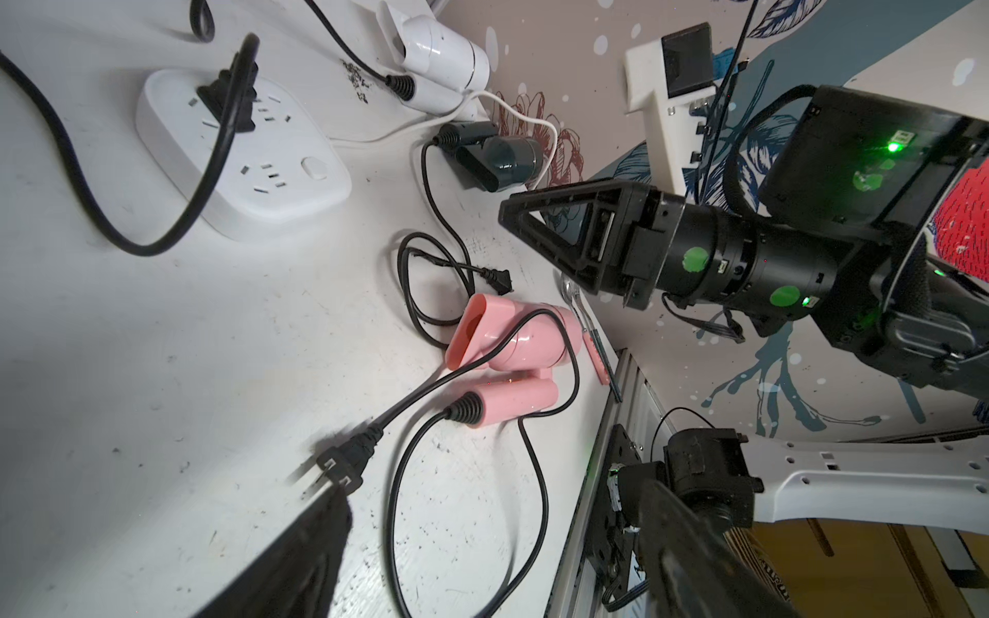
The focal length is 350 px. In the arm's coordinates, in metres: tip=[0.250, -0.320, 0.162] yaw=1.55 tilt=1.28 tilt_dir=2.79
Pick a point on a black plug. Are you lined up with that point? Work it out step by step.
Black plug: at (345, 460)
Where the gripper would land, going straight down: (274, 543)
Gap right in the image ≈ 0.017 m
Gap up in the image ≈ 0.037 m
Image right, in the arm's axes = (cos(yaw), sin(yaw)) = (cos(1.55), sin(1.55)) = (0.021, 1.000)
Image up, in the arm's axes = (-sin(yaw), cos(yaw)) = (-1.000, 0.021)
Move = gap right × image right + gap up × image up = 0.017 × (0.021, 1.000) + 0.037 × (-1.000, 0.021) = (-0.037, 0.018) m
Goal = tip + move = (0.250, -0.320) + (-0.037, 0.018) = (0.213, -0.302) m
Length of the move = √((-0.037)² + 0.018²) = 0.041 m
Lined up (within 0.02 m)? 0.041 ≥ 0.02, so no
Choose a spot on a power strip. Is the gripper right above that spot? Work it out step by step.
Power strip: at (283, 178)
Where the gripper would land, going straight down: (274, 543)
Gap right in the image ≈ -0.075 m, ignoring height (the point only appears right of the landing spot because of the viewpoint)
Gap up in the image ≈ 0.175 m
Image right, in the arm's axes = (cos(yaw), sin(yaw)) = (cos(1.55), sin(1.55)) = (0.021, 1.000)
Image up, in the arm's axes = (-sin(yaw), cos(yaw)) = (-1.000, 0.021)
Move = gap right × image right + gap up × image up = -0.075 × (0.021, 1.000) + 0.175 × (-1.000, 0.021) = (-0.177, -0.071) m
Goal = tip + move = (0.250, -0.320) + (-0.177, -0.071) = (0.073, -0.391) m
Length of the move = √((-0.177)² + (-0.071)²) = 0.191 m
Lined up (within 0.02 m)? 0.191 ≥ 0.02, so no
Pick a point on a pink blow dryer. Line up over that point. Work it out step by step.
Pink blow dryer: at (533, 353)
Where the gripper would land, going straight down: (274, 543)
Gap right in the image ≈ 0.158 m
Gap up in the image ≈ 0.148 m
Image right, in the arm's axes = (cos(yaw), sin(yaw)) = (cos(1.55), sin(1.55)) = (0.021, 1.000)
Image up, in the arm's axes = (-sin(yaw), cos(yaw)) = (-1.000, 0.021)
Move = gap right × image right + gap up × image up = 0.158 × (0.021, 1.000) + 0.148 × (-1.000, 0.021) = (-0.145, 0.161) m
Goal = tip + move = (0.250, -0.320) + (-0.145, 0.161) = (0.105, -0.159) m
Length of the move = √((-0.145)² + 0.161²) = 0.217 m
Lined up already (within 0.02 m)? 0.217 ≥ 0.02, so no
